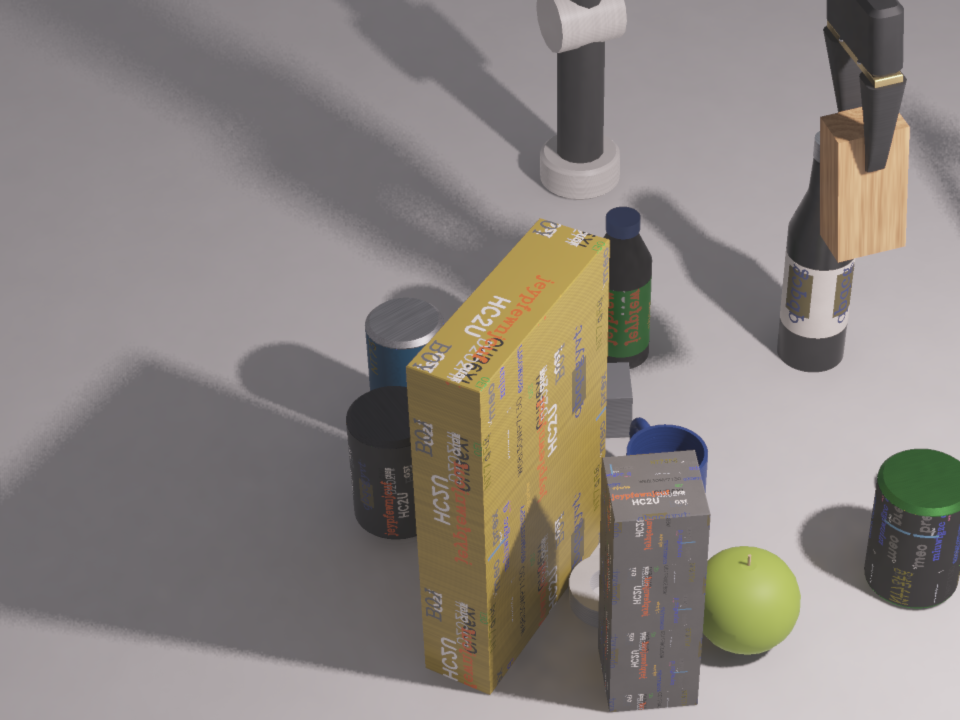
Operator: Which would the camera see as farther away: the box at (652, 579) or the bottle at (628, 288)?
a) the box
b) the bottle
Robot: b) the bottle
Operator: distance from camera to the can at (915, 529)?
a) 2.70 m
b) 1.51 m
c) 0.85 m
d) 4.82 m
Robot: b) 1.51 m
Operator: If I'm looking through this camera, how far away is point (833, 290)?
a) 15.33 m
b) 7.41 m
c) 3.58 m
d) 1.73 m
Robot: d) 1.73 m
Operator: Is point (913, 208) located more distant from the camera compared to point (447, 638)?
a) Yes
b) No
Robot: a) Yes
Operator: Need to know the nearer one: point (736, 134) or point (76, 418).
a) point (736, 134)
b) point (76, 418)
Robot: b) point (76, 418)
